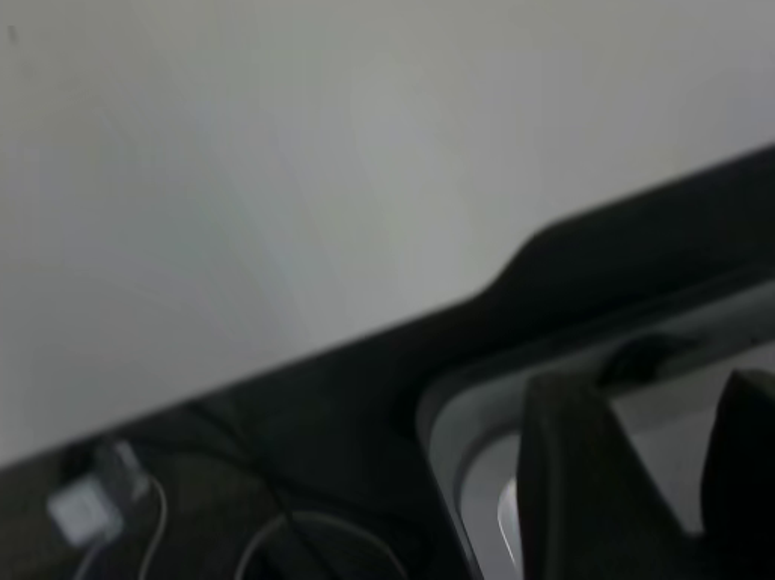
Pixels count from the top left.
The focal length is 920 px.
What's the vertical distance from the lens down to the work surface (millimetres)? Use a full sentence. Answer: The camera is 512 millimetres above the work surface.
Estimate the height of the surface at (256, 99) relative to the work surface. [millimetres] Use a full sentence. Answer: The surface at (256, 99) is 0 millimetres above the work surface.
